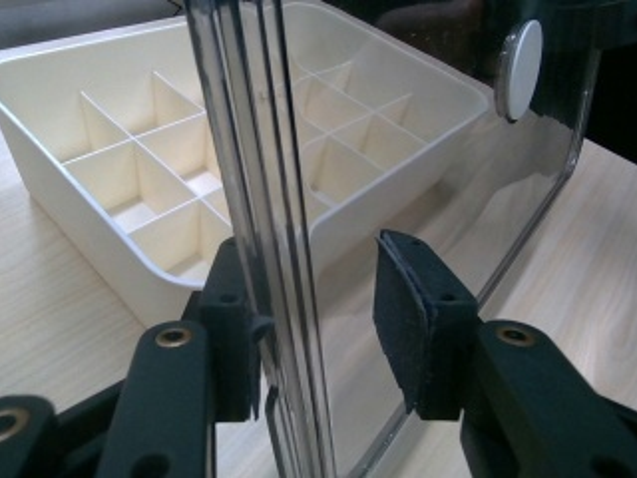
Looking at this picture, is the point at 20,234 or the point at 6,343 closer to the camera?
the point at 6,343

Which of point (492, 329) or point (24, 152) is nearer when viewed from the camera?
point (492, 329)

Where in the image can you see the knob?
(518,54)

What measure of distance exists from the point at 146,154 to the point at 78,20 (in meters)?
1.726

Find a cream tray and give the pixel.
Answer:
(44, 140)

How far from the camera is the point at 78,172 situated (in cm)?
23.5

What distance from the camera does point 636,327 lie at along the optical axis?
32.6 cm

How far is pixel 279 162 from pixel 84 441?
0.173ft

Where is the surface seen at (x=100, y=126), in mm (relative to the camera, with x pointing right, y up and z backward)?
(-143, 74, -271)

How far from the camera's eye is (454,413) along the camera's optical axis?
8.4 centimetres

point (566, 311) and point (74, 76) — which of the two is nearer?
point (74, 76)

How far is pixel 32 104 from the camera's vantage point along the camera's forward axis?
24.8cm

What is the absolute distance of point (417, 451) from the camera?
0.224 m

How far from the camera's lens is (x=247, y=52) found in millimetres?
62

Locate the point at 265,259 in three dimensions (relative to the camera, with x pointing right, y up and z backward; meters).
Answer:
(-0.009, -0.004, -0.076)

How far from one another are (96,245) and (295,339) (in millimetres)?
165

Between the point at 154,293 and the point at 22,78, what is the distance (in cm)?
16.6

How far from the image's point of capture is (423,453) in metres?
0.224

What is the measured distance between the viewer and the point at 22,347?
203 millimetres
